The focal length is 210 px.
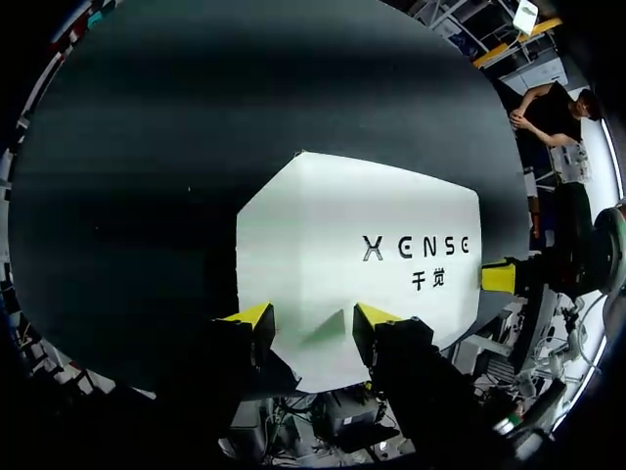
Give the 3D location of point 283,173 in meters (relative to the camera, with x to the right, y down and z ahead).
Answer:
(-0.018, -0.032, 0.113)

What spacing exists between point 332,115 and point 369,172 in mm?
81

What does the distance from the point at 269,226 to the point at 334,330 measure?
7.2 cm

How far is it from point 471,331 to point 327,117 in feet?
1.163

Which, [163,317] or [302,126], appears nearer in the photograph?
[163,317]

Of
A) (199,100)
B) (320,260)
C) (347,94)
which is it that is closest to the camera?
(320,260)

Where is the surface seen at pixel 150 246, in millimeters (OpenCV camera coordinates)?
(-123, 12, 118)

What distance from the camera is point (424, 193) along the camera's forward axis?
138mm

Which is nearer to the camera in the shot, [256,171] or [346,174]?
[346,174]

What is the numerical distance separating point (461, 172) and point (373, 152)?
149 mm

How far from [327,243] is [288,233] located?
0.022 m

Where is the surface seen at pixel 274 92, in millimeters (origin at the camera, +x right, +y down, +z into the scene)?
(-36, -122, 151)

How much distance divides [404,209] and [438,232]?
3.9 centimetres

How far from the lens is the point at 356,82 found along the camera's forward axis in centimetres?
17.7

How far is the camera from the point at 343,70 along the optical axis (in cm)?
17.4

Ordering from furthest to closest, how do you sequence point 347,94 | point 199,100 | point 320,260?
point 347,94 → point 199,100 → point 320,260

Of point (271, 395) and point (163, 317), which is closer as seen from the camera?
point (163, 317)

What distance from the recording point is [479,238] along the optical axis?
155mm

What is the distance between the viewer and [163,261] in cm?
12.1

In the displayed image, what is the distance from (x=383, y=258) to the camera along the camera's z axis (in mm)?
123

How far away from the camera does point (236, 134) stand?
5.56 inches

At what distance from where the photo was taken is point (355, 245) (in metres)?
0.118

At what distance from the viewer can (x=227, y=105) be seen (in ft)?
0.456
